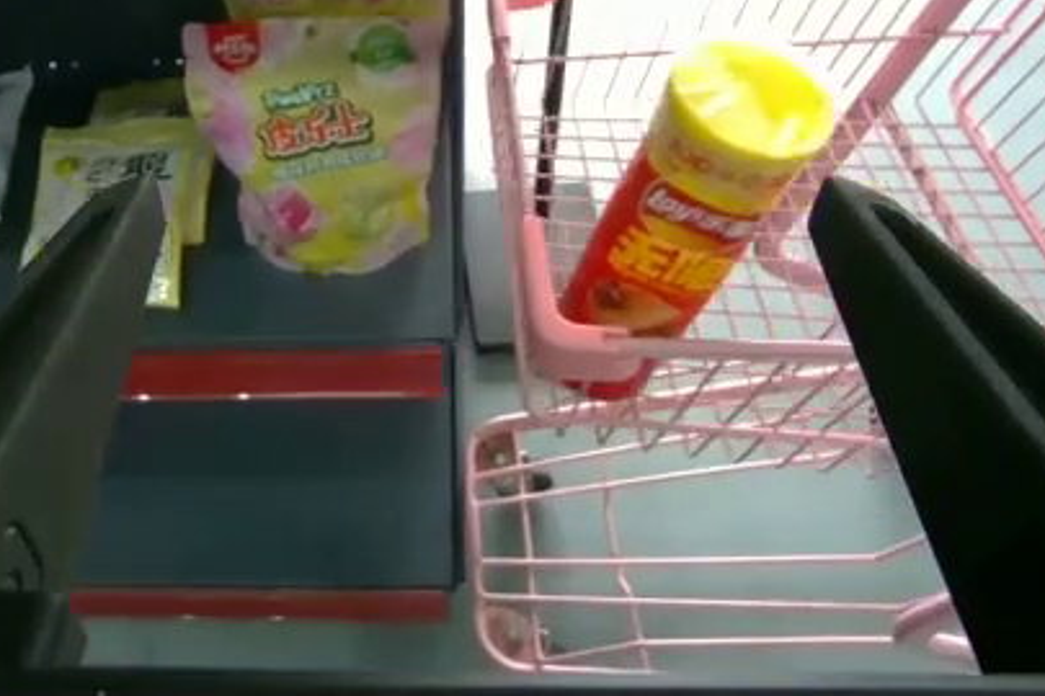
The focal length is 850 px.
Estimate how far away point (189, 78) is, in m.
0.564
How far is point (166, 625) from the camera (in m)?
0.923
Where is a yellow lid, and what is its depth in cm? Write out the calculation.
Pixel: (749, 104)
Opposite edges: (673, 75), (829, 128)
Span in the image = sqrt((829 - 673)**2 + (128 - 75)**2) = 165 px
True span ~ 6.2 cm
Depth = focal length * true span / span in the image = 850 * 6.2 / 165 = 31.9 cm
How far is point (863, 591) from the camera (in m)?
0.978
